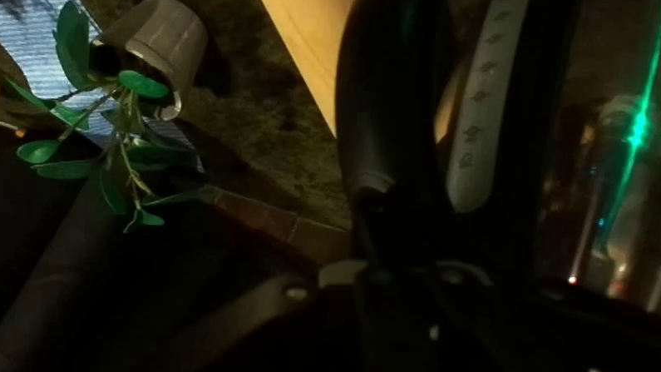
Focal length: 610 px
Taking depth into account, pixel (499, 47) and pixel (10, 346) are 46.7 cm apart.
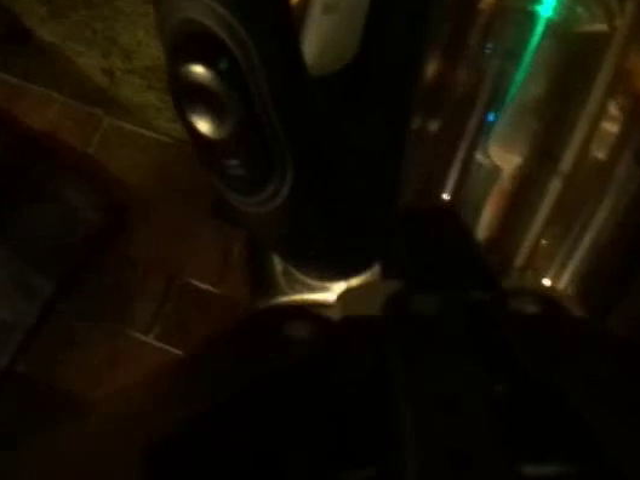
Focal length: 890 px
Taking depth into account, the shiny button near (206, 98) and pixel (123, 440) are 9.1 cm apart.
